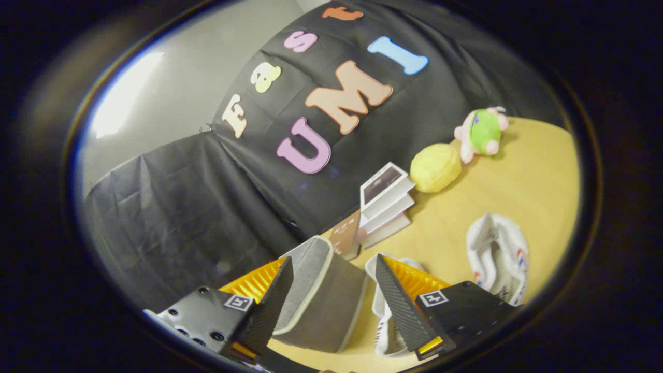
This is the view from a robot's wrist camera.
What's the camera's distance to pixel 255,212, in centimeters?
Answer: Maybe 107.1 cm.
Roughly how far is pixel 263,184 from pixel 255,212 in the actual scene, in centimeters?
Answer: Approximately 24.8 cm.
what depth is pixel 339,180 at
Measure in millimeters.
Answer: Its depth is about 1007 mm.
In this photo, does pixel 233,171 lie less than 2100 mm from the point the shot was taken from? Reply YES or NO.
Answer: YES
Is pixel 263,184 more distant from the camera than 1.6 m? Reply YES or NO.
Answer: NO
